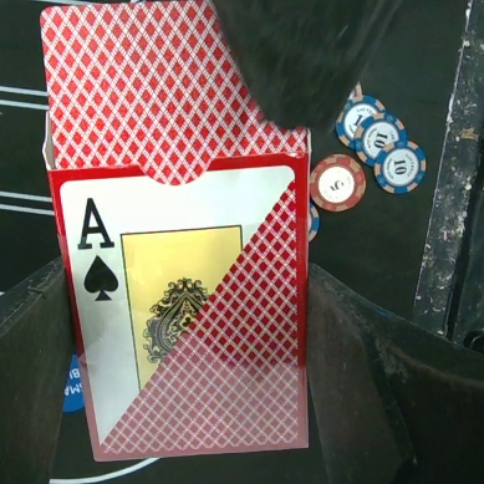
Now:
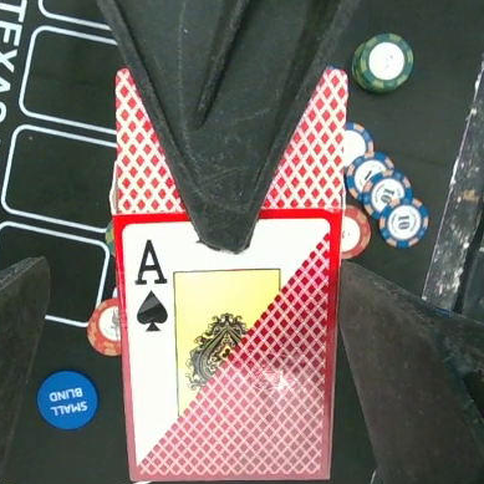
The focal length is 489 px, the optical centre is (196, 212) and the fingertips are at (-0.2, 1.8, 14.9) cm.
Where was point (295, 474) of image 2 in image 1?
[271, 444]
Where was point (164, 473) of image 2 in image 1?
[130, 451]
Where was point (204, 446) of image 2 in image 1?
[171, 420]
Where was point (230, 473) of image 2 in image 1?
[201, 447]
